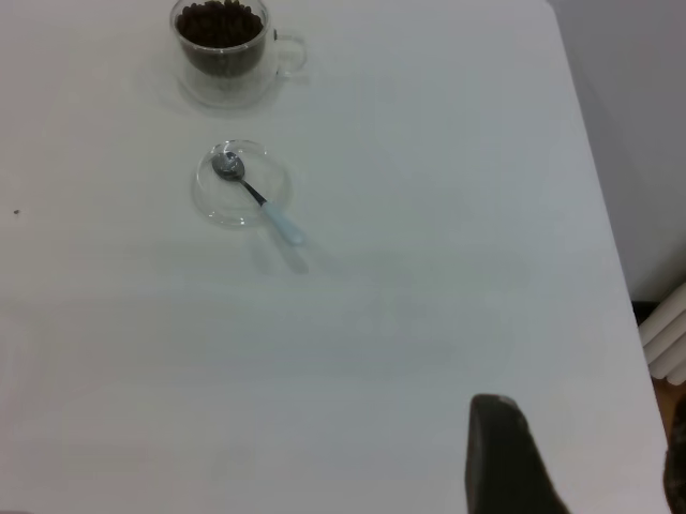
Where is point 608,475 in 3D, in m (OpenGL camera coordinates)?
(0.190, -0.150, -0.461)

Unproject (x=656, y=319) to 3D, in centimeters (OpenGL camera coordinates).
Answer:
(67.0, -12.0, -138.2)

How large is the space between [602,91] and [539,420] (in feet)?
1.978

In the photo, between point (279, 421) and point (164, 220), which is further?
point (164, 220)

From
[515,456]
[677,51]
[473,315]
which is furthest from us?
[677,51]

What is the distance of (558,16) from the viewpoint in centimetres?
80.9

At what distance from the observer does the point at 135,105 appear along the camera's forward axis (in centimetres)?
60.9

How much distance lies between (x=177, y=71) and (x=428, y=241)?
0.297 metres

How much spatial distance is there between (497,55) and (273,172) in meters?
0.275

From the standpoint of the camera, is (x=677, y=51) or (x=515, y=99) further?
(x=677, y=51)

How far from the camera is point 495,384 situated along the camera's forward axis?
1.608ft

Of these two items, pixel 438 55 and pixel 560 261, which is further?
pixel 438 55

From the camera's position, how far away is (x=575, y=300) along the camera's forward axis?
53.2 cm

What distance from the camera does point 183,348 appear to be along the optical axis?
489mm

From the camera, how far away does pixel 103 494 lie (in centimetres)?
43.4

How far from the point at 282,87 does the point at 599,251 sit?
32.8 cm

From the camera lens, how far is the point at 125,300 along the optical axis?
0.506 m

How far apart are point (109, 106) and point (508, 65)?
39.2 cm

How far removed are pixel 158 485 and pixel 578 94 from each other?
2.512ft

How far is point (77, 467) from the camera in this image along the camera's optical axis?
44.1 cm

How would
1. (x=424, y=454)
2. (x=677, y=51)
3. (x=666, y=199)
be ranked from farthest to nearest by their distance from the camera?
1. (x=666, y=199)
2. (x=677, y=51)
3. (x=424, y=454)

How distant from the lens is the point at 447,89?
25.41 inches

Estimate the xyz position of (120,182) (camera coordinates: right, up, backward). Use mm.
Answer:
(-186, 69, -562)
